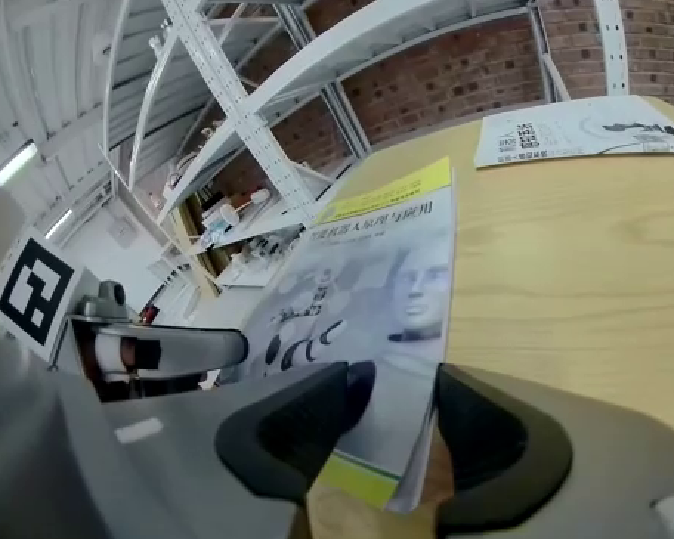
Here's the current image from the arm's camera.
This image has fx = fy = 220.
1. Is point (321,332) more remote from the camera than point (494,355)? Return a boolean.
True
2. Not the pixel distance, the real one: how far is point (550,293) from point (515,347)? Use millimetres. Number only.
39
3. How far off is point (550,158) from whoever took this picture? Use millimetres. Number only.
138
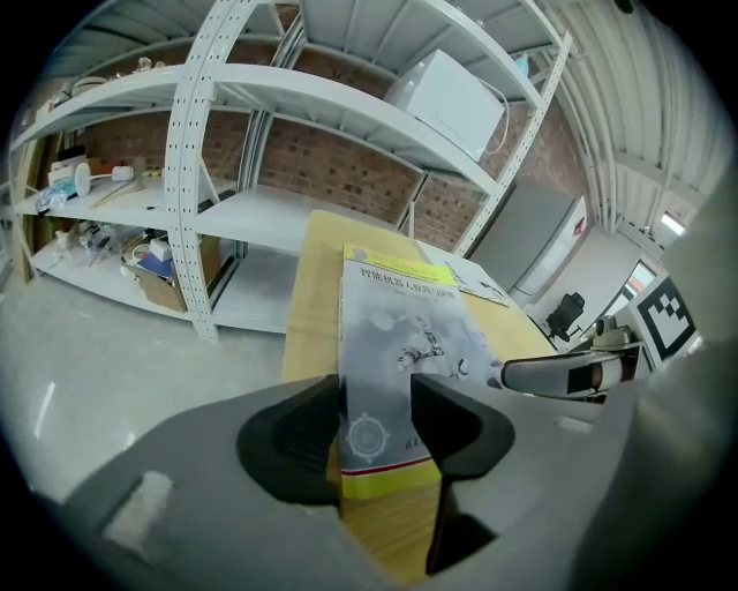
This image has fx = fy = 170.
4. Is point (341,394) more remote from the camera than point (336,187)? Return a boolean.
False
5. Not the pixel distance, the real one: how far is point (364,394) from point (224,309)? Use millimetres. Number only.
846
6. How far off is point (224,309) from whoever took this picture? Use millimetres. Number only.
637
